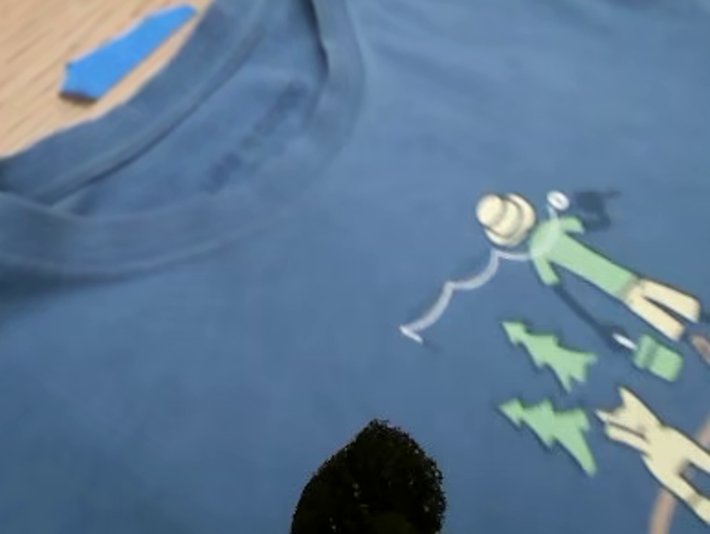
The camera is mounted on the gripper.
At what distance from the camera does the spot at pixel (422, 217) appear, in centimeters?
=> 23.3 centimeters.
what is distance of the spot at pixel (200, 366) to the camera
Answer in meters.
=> 0.197 meters.
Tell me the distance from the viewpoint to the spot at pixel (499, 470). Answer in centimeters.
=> 19.9 centimeters.
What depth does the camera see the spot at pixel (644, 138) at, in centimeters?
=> 26.6 centimeters.
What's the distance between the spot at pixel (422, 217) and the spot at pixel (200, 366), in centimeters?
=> 9.5 centimeters.
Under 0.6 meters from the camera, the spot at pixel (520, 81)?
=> Yep.
